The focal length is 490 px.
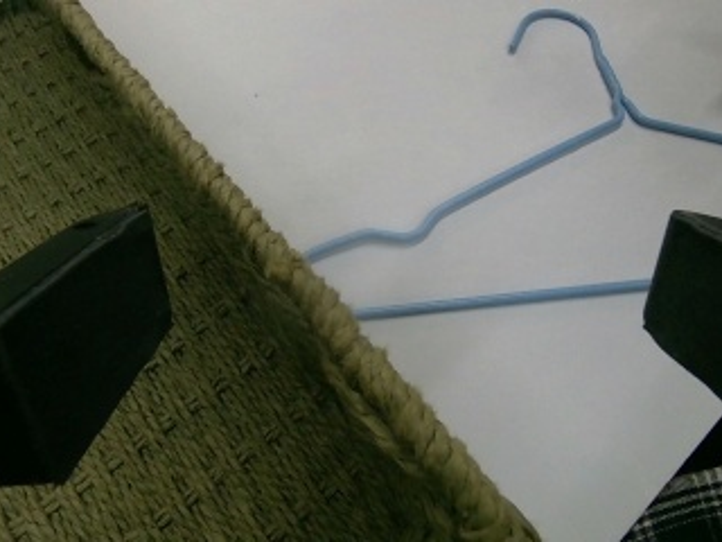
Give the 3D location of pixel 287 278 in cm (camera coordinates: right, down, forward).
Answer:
(-1.2, 0.1, 8.0)

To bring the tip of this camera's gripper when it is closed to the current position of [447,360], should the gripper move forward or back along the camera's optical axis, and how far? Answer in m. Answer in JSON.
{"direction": "forward", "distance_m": 0.092}

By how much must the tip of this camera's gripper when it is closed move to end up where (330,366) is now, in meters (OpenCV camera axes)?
(-0.014, 0.020, -0.028)

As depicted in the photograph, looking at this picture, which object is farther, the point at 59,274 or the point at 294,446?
the point at 294,446

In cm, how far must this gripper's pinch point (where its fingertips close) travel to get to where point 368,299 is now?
10.6

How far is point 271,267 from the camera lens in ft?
0.262

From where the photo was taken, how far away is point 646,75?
0.285 meters

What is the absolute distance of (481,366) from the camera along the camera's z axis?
198mm

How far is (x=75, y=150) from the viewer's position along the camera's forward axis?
250 millimetres

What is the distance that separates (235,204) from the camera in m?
0.089

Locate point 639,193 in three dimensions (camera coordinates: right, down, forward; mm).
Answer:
(142, -40, 243)

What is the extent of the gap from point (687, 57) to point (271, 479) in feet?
1.093

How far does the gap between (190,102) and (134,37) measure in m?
0.069

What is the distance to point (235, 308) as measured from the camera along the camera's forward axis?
208 mm

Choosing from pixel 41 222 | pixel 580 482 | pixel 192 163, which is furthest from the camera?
pixel 41 222

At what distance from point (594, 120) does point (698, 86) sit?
7.6cm

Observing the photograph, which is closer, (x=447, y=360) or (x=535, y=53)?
(x=447, y=360)

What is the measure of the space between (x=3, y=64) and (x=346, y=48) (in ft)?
0.632

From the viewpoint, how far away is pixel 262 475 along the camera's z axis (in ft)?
0.580

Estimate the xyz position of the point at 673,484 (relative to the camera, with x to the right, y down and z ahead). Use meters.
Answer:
(0.144, 0.099, 0.219)

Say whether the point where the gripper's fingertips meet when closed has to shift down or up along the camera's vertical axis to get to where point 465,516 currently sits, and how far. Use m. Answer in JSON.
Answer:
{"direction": "down", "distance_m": 0.036}

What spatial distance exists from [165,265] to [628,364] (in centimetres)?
20.3

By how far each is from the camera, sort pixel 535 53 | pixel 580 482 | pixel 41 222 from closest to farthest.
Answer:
pixel 580 482 < pixel 41 222 < pixel 535 53

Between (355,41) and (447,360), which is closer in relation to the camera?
(447,360)

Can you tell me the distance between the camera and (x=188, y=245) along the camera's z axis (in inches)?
8.79

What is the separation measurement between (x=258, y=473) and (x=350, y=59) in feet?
0.747

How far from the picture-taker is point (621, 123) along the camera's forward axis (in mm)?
266
